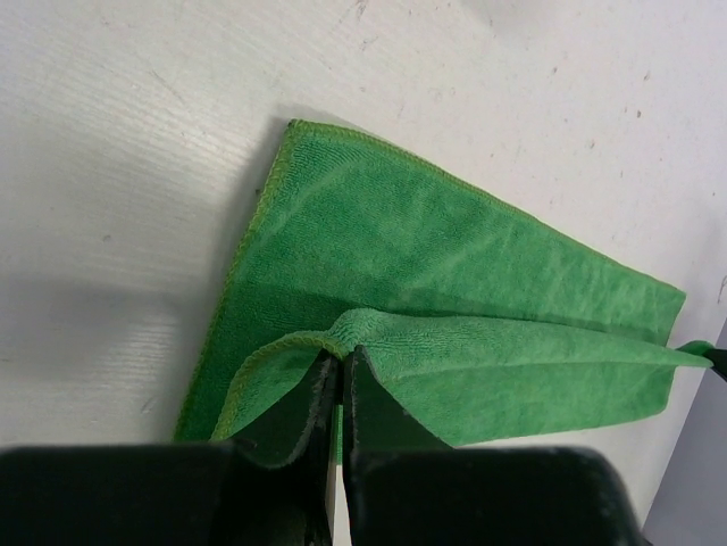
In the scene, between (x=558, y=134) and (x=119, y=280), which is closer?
(x=119, y=280)

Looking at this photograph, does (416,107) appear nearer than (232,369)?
No

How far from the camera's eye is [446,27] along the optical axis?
0.208 meters

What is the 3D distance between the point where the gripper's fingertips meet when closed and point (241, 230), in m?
0.064

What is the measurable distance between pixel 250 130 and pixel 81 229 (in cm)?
6.6

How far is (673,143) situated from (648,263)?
11.4 cm

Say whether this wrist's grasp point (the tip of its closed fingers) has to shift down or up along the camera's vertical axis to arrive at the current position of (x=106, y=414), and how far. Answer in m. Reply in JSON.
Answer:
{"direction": "down", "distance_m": 0.025}

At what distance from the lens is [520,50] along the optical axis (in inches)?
9.59

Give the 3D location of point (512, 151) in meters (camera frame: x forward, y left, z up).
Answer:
(0.262, -0.084, 0.074)

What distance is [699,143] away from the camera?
44.2 cm

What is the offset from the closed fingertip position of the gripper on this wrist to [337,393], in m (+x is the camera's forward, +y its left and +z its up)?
(-0.038, 0.000, -0.005)

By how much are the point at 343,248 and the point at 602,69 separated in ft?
0.770

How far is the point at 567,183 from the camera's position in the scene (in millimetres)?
308

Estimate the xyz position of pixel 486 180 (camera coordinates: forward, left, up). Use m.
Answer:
(0.254, -0.067, 0.055)

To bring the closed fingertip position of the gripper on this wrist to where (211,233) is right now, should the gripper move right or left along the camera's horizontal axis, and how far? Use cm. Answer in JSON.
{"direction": "left", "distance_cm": 5.1}

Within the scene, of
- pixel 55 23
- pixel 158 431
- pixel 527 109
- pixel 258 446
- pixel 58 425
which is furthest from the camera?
pixel 527 109

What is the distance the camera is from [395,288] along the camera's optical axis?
0.752 ft

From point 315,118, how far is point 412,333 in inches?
4.24

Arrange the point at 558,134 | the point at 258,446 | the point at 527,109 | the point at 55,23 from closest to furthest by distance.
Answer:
1. the point at 258,446
2. the point at 55,23
3. the point at 527,109
4. the point at 558,134

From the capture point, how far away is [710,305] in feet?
2.042

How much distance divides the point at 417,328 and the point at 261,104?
125 mm

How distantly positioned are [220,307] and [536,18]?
0.751ft

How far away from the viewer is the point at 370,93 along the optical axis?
0.191m

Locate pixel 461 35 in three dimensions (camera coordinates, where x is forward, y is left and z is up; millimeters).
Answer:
(214, -44, 117)

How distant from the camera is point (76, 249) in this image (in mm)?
140

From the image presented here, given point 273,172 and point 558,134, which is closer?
point 273,172

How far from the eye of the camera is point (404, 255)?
22.8 cm
